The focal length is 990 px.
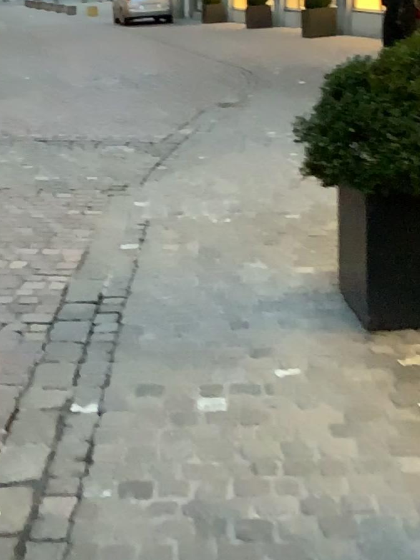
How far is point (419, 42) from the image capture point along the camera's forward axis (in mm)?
3635

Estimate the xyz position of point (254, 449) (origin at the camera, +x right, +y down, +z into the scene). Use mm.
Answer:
(122, 465, 2768)

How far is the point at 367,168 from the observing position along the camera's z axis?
3.37 metres

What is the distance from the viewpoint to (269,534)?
236cm

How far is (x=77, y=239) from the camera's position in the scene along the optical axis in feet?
16.0

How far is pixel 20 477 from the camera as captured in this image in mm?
2643

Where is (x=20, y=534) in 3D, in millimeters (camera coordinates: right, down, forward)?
(-452, 605, 2378)

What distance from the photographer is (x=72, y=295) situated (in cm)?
407

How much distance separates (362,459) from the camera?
2.70m

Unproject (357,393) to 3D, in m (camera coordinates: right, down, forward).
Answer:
(0.45, 0.35, 3.10)

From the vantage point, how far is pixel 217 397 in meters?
3.10

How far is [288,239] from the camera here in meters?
4.81
